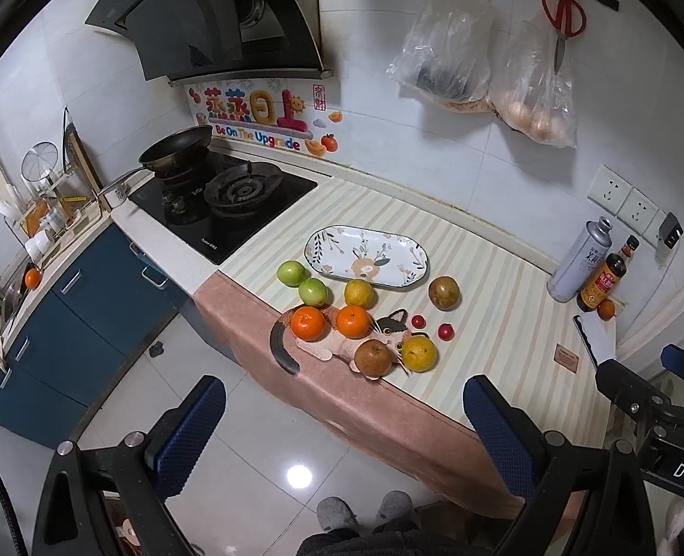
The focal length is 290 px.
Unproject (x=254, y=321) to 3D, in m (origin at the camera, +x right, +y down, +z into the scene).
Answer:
(-0.182, 0.088, 0.577)

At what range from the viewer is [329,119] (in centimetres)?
75.9

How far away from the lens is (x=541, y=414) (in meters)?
0.422

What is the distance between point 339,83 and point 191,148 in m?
0.560

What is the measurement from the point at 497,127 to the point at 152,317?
1.688m

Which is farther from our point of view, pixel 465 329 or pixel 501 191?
pixel 501 191

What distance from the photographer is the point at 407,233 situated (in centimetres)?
72.9

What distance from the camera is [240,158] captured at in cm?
103.5

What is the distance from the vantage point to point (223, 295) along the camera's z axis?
0.618 m

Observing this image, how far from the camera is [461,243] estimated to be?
2.318 ft

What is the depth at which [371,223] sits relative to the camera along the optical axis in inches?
29.70

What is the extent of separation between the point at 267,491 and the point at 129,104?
1.734 meters

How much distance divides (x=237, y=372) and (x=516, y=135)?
4.674 feet

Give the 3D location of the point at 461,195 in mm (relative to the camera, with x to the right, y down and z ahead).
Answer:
(313, -218, 692)

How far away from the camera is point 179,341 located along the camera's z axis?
1.396 metres

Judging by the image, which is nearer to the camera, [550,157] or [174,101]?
[550,157]

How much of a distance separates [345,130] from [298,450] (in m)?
1.213

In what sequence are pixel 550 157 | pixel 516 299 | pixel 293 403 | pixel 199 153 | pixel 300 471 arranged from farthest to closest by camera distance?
pixel 300 471 → pixel 199 153 → pixel 293 403 → pixel 516 299 → pixel 550 157

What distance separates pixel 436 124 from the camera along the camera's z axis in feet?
1.950

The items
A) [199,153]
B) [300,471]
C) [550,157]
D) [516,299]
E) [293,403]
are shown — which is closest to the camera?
[550,157]

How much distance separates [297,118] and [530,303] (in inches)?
33.65

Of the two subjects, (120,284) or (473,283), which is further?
(120,284)

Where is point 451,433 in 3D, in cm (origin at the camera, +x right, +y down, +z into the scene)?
(19.0, 26.7, 42.4)
